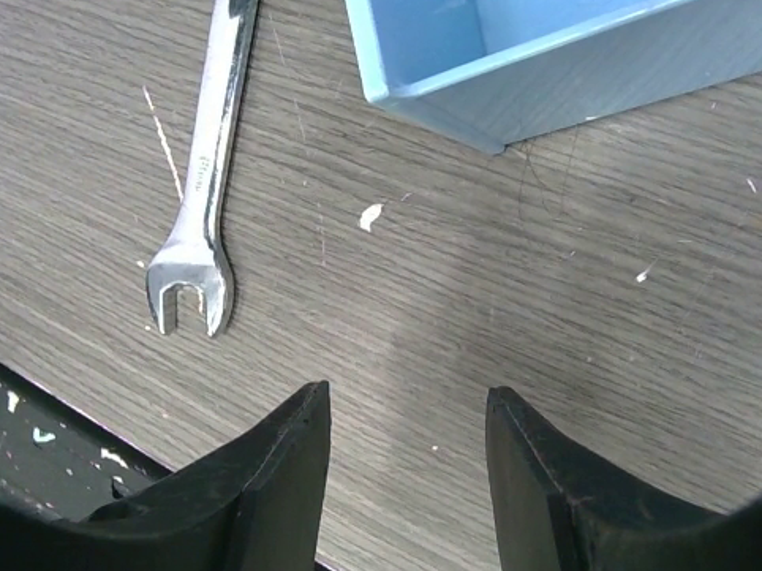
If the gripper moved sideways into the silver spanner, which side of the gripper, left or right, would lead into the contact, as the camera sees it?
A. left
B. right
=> A.
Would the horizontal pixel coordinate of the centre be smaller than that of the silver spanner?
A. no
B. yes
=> A.
